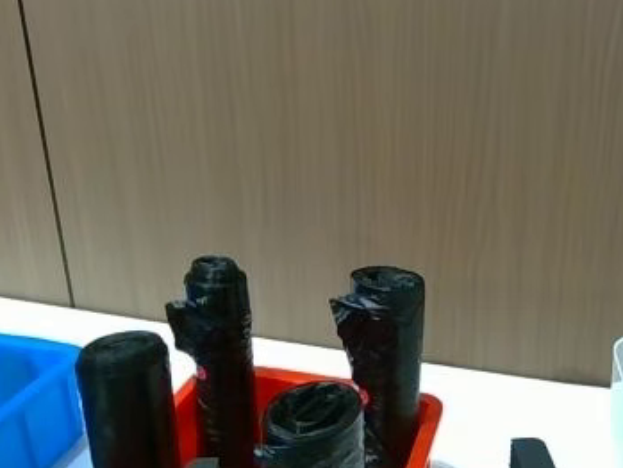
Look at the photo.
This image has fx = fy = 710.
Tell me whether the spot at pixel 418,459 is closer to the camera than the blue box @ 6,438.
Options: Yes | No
Yes
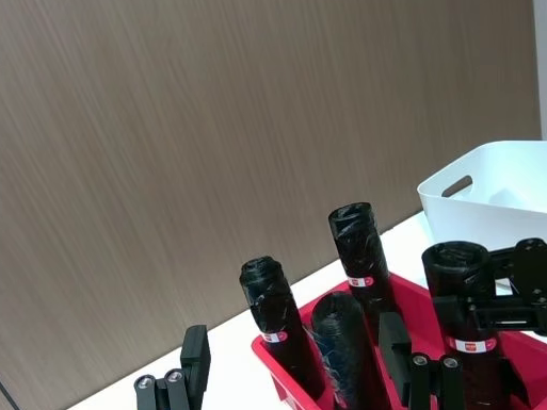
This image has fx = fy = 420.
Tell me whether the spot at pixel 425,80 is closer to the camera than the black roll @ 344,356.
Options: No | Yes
No
